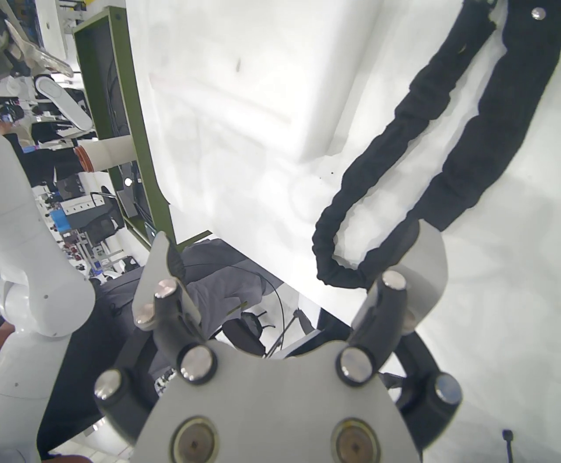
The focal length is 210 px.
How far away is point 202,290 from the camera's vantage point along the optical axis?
32.59 inches

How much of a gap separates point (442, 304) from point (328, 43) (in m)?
0.24

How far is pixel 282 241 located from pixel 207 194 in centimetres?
17.3

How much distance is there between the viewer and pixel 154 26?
286 mm

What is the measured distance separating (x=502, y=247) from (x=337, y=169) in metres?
0.15

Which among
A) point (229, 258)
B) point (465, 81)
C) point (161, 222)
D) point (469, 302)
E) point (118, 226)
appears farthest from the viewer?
point (118, 226)

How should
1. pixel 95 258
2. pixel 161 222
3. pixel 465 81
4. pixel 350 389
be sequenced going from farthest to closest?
pixel 95 258, pixel 161 222, pixel 465 81, pixel 350 389

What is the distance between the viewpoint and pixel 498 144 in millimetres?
122

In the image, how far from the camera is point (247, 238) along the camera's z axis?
0.35 meters

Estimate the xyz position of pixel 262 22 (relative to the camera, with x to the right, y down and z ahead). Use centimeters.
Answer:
(-1.7, -18.3, 18.1)

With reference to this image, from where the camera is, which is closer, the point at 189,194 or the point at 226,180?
the point at 226,180

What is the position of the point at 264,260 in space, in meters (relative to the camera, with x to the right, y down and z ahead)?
(-0.027, 0.061, 0.350)

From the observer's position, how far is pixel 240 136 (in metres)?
0.27

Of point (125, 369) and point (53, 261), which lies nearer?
point (125, 369)

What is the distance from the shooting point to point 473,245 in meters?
0.16

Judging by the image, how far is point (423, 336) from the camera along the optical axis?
224 mm

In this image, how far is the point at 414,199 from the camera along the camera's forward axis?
0.586 feet

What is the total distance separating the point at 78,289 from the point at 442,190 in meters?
0.51

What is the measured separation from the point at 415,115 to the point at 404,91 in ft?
0.10

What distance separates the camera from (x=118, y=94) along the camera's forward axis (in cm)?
58.6

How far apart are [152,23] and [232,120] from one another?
0.843 ft

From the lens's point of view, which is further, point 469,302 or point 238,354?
point 469,302

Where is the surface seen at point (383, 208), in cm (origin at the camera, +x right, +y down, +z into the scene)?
(9.8, -1.4, 19.8)
